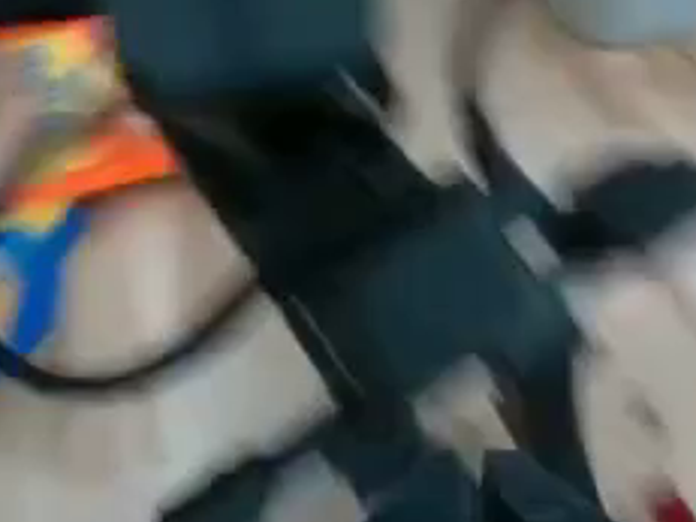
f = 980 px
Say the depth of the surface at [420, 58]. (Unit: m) It's roughly 0.545 m from the lens.
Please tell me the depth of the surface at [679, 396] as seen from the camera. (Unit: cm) Roughly 36.0 cm from the viewpoint.
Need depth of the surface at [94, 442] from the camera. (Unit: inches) About 14.1 in from the camera.
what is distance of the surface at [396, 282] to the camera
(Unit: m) Approximately 0.223 m.
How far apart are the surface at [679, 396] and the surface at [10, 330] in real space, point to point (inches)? Roughly 9.8 in.
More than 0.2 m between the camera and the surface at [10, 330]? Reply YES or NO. YES
